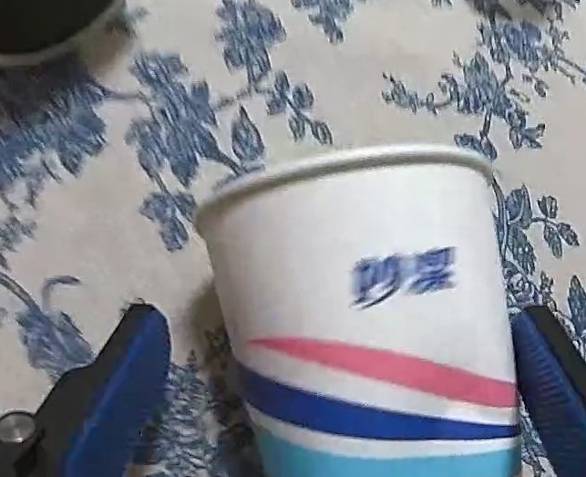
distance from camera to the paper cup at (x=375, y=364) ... 3.7 inches
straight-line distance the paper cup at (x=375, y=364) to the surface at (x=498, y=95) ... 5.5 inches
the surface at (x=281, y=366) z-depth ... 4.0 inches
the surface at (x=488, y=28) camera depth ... 8.3 inches
